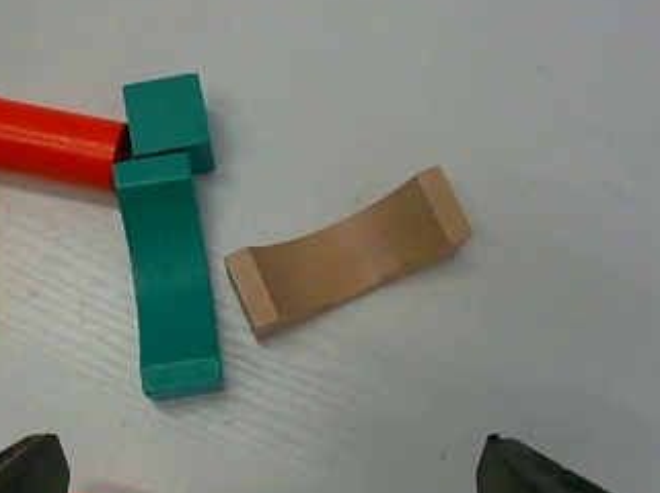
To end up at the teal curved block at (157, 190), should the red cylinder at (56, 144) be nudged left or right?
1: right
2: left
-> 1
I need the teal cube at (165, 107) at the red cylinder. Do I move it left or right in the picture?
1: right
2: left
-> 2
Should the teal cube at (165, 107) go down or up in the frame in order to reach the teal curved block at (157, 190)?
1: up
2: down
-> 2
